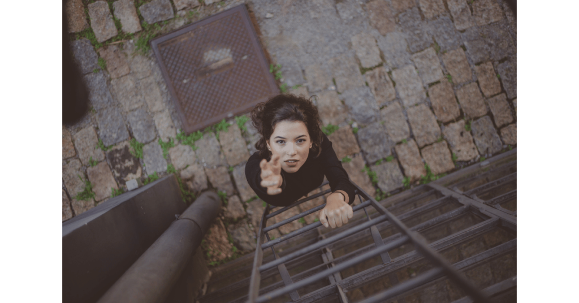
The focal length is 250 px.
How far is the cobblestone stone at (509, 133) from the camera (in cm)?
322.3
